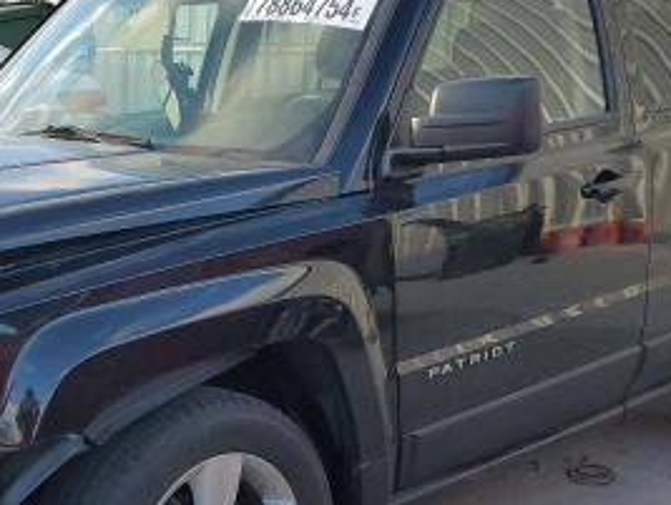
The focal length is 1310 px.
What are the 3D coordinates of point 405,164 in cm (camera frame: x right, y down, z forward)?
(18, -22, 341)

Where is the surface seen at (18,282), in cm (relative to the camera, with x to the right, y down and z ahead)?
(-64, 6, 260)

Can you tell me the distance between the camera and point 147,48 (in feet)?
13.0

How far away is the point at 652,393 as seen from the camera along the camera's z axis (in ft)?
15.1

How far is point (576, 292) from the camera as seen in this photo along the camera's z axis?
404 centimetres

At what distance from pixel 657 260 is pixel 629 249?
0.19 meters

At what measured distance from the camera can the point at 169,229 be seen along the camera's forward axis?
2.90 meters

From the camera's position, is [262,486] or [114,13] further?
[114,13]

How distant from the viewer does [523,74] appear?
3.95 meters

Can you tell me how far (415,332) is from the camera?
3.45 meters

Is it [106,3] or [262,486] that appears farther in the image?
[106,3]

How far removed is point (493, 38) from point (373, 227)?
0.86 meters

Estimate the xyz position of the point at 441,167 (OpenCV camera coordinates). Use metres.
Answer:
(0.28, -0.22, 3.55)

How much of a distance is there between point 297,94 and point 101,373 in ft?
3.76

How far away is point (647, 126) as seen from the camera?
14.2 ft

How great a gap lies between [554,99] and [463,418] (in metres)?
1.02

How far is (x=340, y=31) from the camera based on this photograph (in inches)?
141

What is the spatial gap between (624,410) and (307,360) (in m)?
1.62

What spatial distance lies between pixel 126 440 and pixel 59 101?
1491 millimetres

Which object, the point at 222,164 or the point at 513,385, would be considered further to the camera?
the point at 513,385

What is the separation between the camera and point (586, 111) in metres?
4.12
